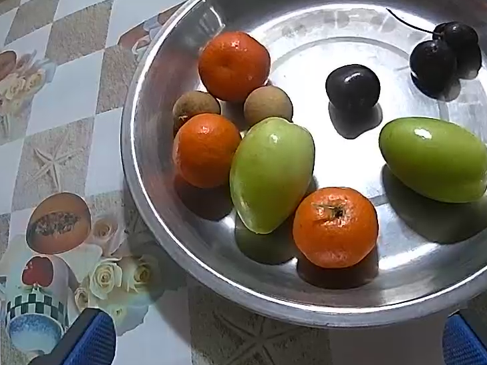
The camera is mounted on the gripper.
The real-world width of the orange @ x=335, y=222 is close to 3.7 cm.
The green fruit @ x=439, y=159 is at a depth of 16.9 cm.
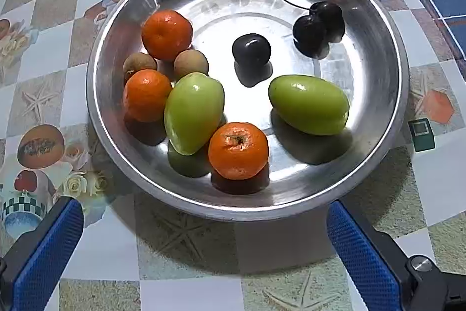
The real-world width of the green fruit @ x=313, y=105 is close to 3.6 cm.
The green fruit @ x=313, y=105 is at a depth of 17.9 cm.
